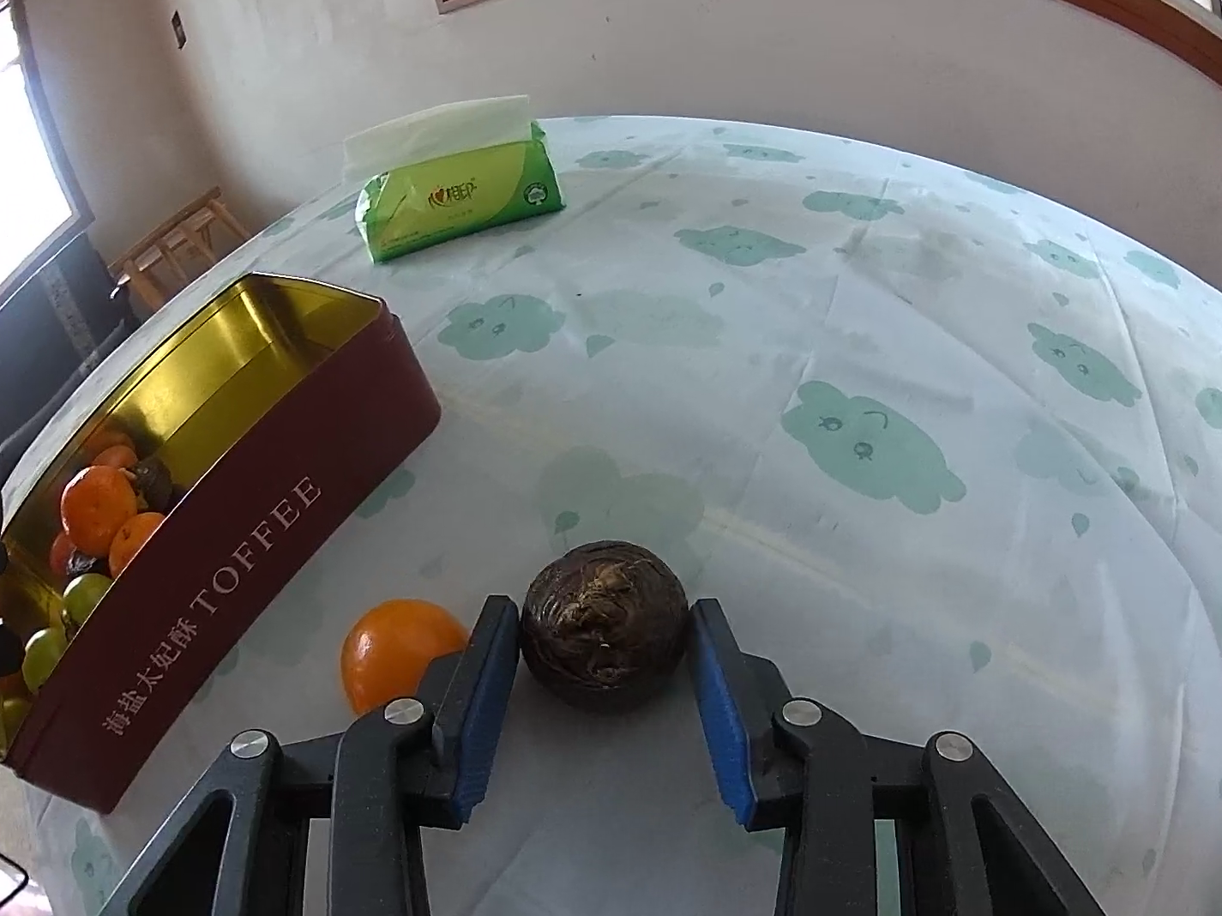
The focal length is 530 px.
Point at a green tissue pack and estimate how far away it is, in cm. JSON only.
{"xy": [448, 185], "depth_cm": 28.8}
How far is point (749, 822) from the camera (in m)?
0.064
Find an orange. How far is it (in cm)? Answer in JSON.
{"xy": [390, 646], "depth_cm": 10.9}
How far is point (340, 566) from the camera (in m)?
0.161
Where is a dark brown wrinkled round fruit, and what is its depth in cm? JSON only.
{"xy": [604, 615], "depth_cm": 10.7}
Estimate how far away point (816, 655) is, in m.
0.118
